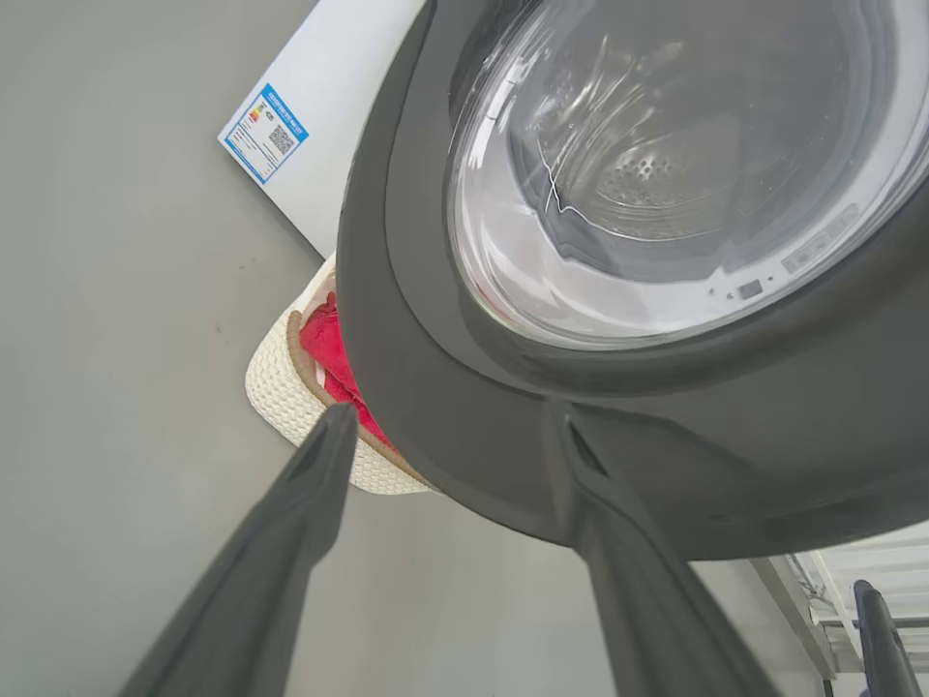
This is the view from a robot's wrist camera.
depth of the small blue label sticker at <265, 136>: 56.9 centimeters
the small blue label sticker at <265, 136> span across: 7.4 centimeters
